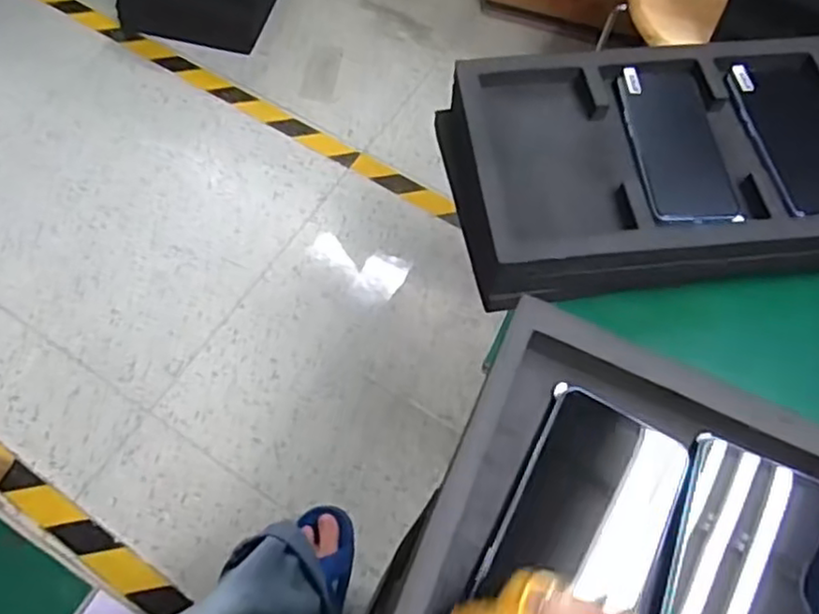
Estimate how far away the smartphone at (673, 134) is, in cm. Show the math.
Edges: (649, 69), (701, 222)
Physical size parallel to the image plane ≈ 15.1 cm
Apparent size = √((701 - 649)² + (222 - 69)²) = 162 px
Focal length ≈ 680 px
Distance = focal length × physical size / apparent size = 680 × 15.1 / 162 = 63.4 cm
